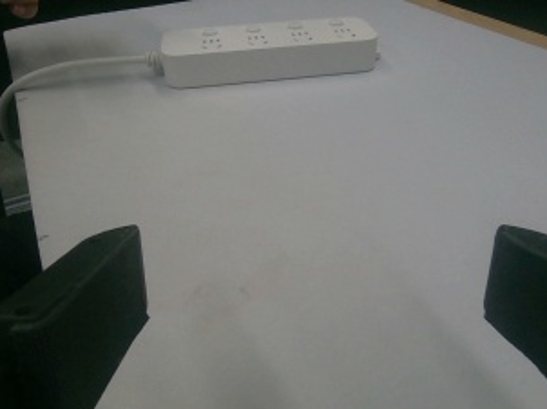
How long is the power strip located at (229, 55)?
19.6 centimetres.
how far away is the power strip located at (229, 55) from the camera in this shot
34.7 centimetres.
